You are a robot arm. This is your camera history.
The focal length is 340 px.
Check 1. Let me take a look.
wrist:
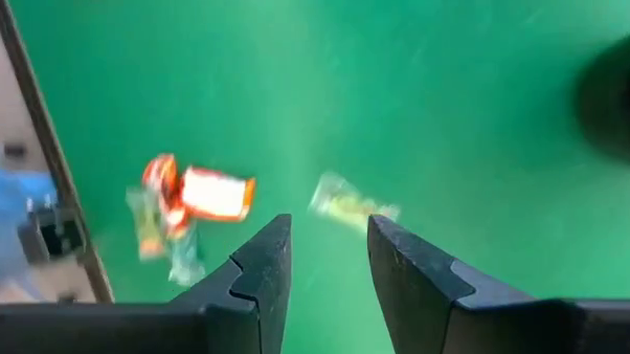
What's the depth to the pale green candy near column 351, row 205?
Around 12.6 inches.
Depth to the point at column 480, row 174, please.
Around 12.2 inches.
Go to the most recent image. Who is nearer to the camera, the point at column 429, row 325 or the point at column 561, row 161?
The point at column 429, row 325.
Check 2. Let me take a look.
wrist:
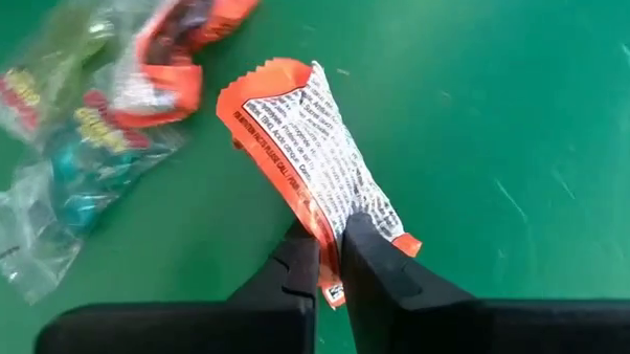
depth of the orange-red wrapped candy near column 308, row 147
Around 3.6 inches.
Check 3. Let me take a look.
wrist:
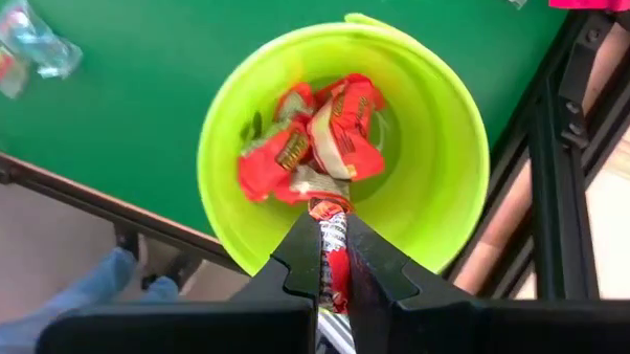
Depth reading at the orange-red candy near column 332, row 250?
Around 3.5 inches.
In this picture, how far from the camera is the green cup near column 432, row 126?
Around 8.6 inches.
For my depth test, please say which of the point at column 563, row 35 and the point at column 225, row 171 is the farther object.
The point at column 563, row 35.
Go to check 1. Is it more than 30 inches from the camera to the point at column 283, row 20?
No.
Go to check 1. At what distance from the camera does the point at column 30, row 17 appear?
Around 13.6 inches.
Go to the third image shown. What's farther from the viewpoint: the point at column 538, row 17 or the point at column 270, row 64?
The point at column 538, row 17.
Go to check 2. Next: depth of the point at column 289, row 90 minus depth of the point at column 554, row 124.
Around -1.1 inches.
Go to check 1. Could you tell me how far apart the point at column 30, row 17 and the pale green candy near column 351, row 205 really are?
Around 15.2 inches.
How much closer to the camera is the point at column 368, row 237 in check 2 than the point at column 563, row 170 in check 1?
8.4 inches.
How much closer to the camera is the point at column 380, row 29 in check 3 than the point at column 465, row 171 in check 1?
6.1 inches.
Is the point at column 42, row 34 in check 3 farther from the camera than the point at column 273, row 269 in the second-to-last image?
Yes.
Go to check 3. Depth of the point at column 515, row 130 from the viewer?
Around 10.6 inches.
